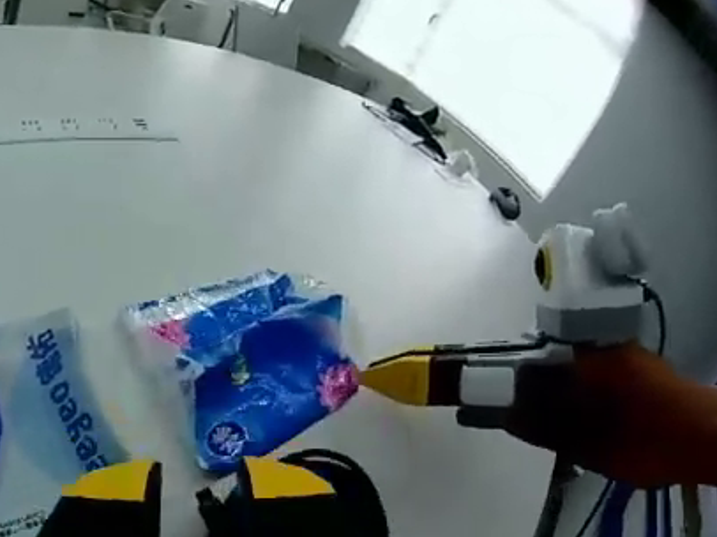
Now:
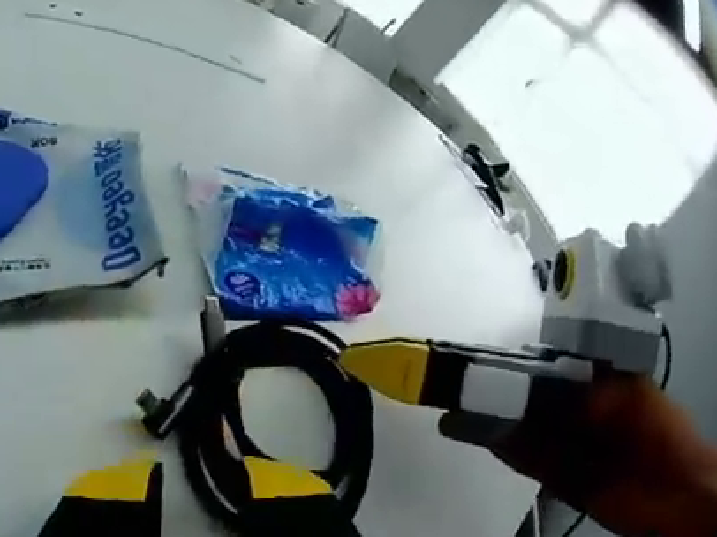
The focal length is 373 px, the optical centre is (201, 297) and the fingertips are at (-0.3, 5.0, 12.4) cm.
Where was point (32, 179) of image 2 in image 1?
out of view
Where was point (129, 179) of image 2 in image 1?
[80, 394]
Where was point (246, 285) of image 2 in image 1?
[229, 438]
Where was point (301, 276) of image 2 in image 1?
[278, 391]
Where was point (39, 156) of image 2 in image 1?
out of view
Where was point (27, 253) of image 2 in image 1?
[17, 507]
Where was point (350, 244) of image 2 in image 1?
[320, 328]
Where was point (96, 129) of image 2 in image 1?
[22, 323]
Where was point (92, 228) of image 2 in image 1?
[62, 454]
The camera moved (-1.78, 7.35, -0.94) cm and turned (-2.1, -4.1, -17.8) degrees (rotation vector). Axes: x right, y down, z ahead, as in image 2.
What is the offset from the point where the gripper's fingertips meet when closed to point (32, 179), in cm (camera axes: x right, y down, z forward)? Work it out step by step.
Same point in image 1: out of view, so can't triangulate
Depth by eye ≈ 15.6 cm
Right of the camera ≈ -7.9 cm
Down from the camera ≈ -5.5 cm
Offset = (right, down, depth) - fingertips = (-7.9, -5.5, 15.6) - (-0.3, 5.0, 12.4) = (-7.6, -10.5, 3.2) cm
Would the fingertips close on that exact spot? no
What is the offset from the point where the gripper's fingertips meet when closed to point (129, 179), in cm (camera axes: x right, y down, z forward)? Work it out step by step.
Same point in image 1: (80, 394)
Lens distortion: small
Corrected for the turn = (80, 394) rotated by (2.1, 4.1, 17.8) degrees = (88, 342)
Parallax in y = 342 - 179 = 163 px
Pixels from centre = 342 - 297 = 45 px
Depth = (focal length · move down - pixels from centre · move ahead) / parallax = (373 · 7.35 - 45 · (-0.94)) / 163 = (2741.55 - (-42.3)) / 163 = 2783.85 / 163 = 17.1 cm
Right of the camera ≈ -3.4 cm
Down from the camera ≈ -5.7 cm
Offset = (right, down, depth) - fingertips = (-3.4, -5.7, 17.1) - (-0.3, 5.0, 12.4) = (-3.1, -10.7, 4.7) cm
Would the fingertips close on that exact spot? no
